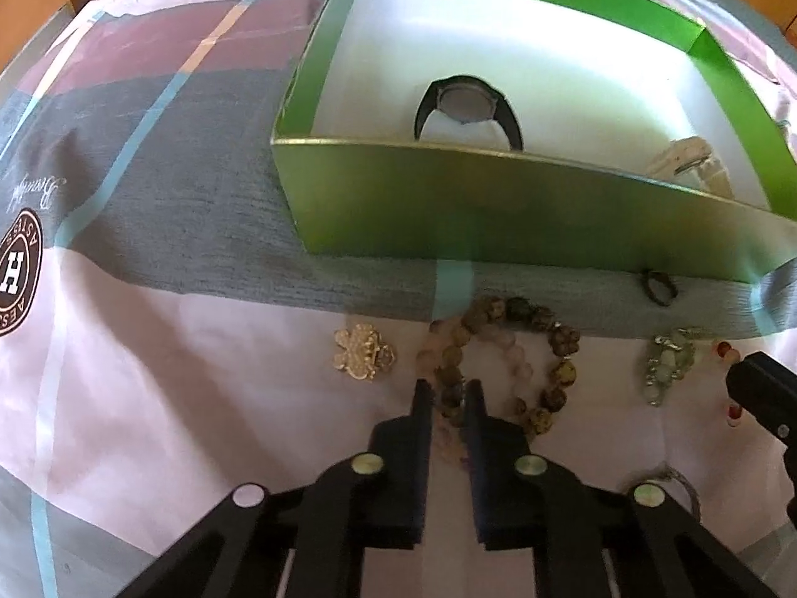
Q1. For a two-finger grasp, how wide is the gold charm?
A1. 2.1 centimetres.

Q2. Which one is farther, camera-wise: the black watch or the gold charm?
A2. The black watch.

Q3. Next, the distance between the black watch at column 468, row 99 and the green box at column 363, row 199.
A3. 9.9 centimetres.

